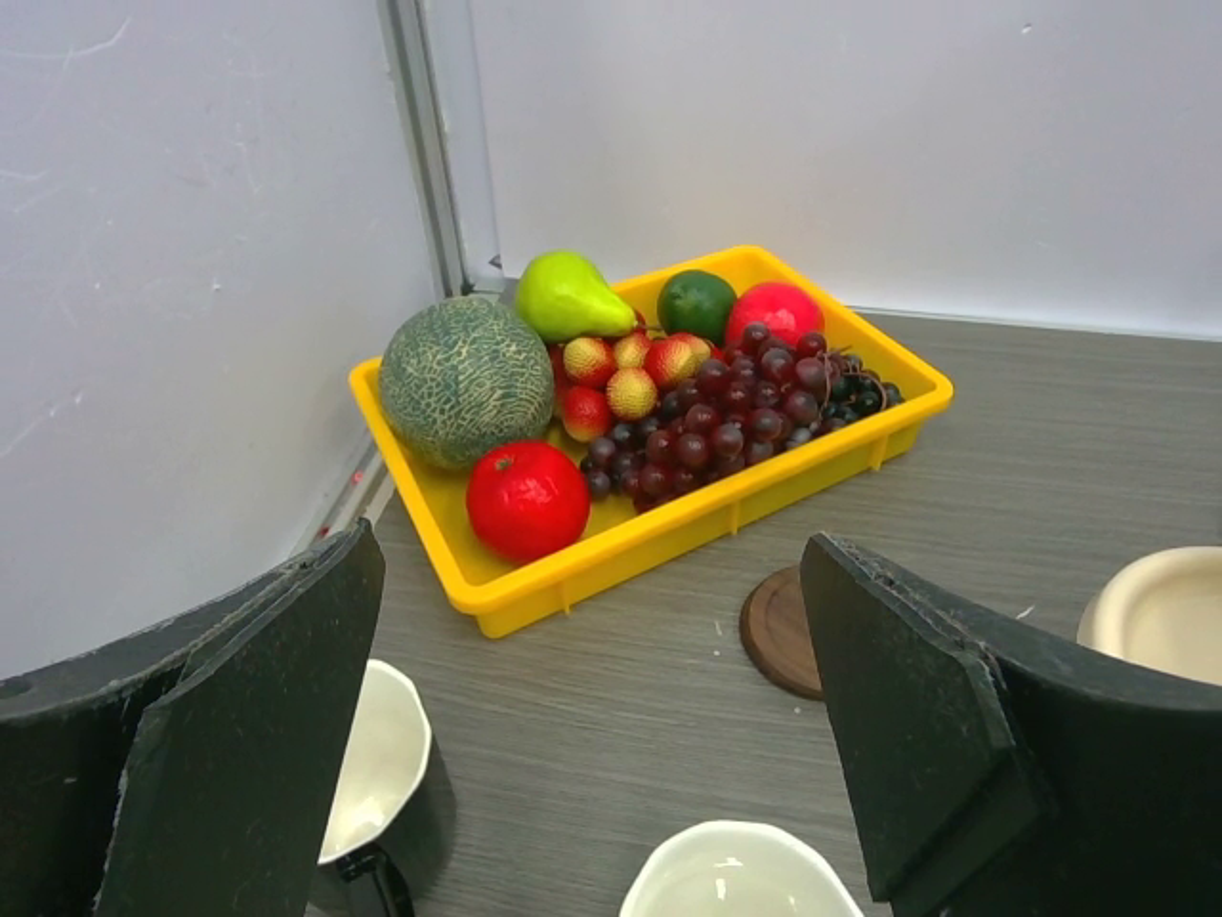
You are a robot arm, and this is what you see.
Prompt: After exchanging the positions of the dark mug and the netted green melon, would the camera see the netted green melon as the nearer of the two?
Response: yes

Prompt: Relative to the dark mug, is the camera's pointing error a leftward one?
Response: no

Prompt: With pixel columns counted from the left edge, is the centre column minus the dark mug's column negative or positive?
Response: positive

